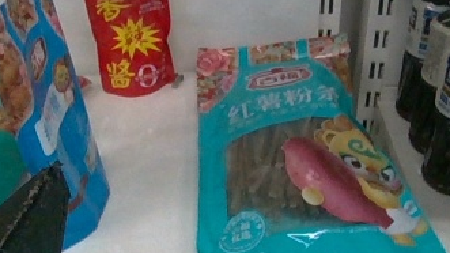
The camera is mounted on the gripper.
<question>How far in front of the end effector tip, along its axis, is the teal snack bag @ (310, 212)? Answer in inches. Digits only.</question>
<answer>10.3</answer>
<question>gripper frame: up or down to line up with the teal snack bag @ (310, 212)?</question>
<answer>down</answer>
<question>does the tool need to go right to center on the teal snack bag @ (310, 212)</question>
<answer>Yes.</answer>
